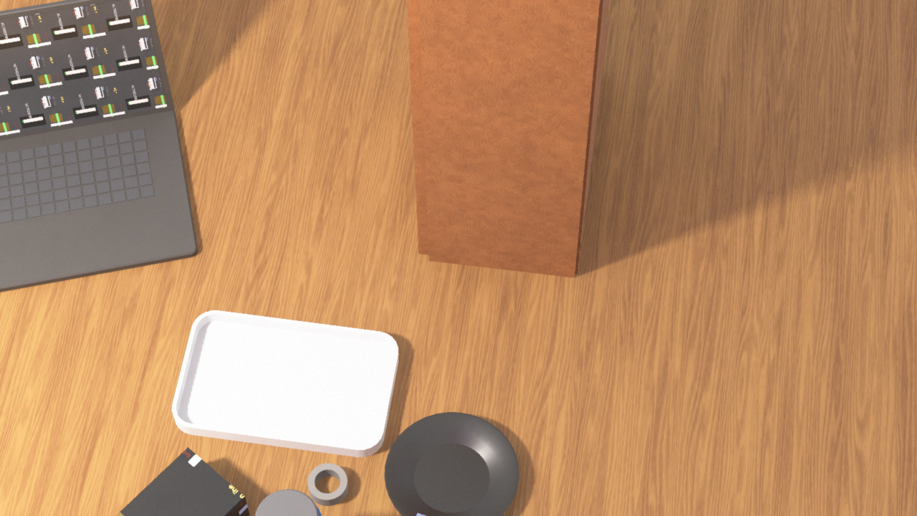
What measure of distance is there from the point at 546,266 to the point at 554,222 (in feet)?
0.36

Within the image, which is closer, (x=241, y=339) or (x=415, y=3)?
(x=415, y=3)

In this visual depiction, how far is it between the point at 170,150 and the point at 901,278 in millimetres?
994

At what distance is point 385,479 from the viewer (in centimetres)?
233.8

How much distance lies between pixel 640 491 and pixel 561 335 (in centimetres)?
23.7

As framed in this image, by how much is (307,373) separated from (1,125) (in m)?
0.56

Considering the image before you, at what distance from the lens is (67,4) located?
8.077 feet

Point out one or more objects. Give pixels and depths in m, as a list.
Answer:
- plate (451, 468): 2.362 m
- tray (286, 383): 2.424 m

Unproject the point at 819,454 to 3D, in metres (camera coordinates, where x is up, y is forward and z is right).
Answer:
(-0.245, 2.372, 0.449)

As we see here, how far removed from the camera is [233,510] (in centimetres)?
228.4

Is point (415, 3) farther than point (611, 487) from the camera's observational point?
No

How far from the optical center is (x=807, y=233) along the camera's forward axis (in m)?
2.54

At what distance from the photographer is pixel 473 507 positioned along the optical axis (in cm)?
233.5

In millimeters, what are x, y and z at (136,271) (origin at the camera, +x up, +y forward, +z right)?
(-17, 2514, -425)

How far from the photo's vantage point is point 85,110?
259.9 cm

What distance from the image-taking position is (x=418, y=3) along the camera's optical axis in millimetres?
2065

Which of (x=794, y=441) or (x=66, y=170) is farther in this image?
(x=66, y=170)

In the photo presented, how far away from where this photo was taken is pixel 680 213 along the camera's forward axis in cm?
255.5
